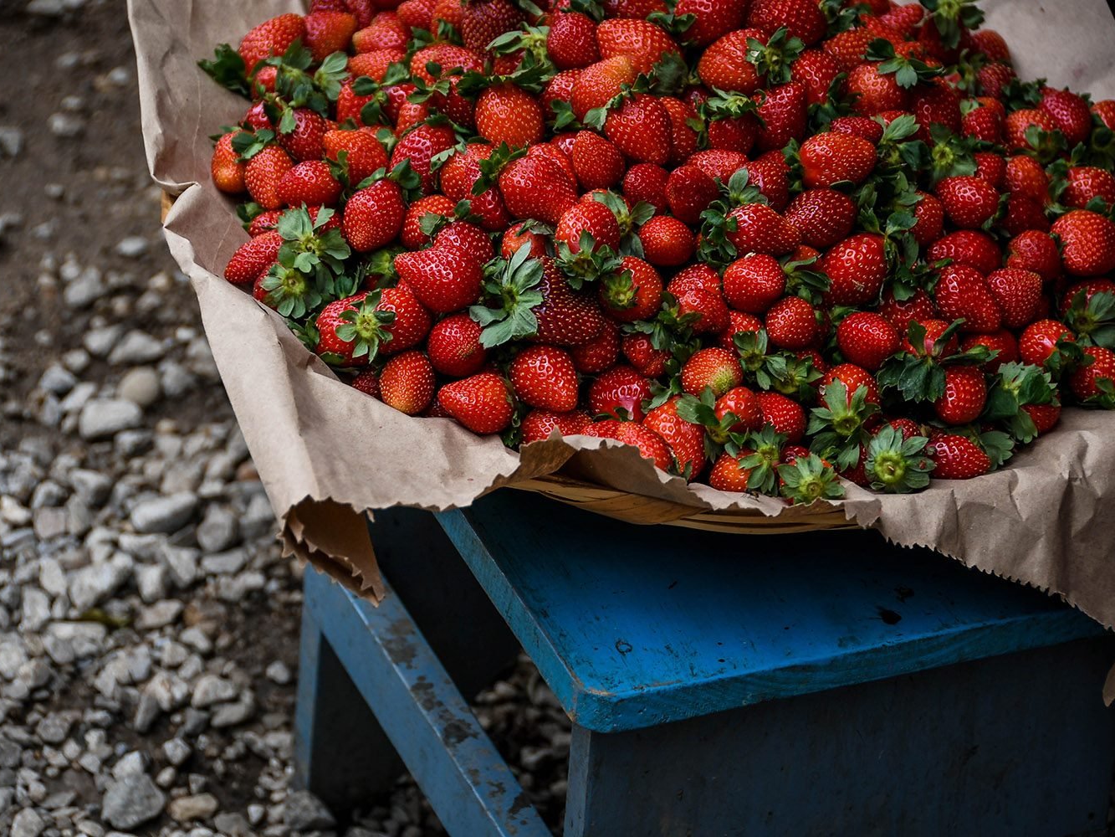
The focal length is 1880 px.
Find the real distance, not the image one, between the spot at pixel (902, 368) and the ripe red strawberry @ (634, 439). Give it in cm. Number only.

12.7

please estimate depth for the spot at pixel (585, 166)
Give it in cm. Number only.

83.9

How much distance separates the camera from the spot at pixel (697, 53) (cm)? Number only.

92.4

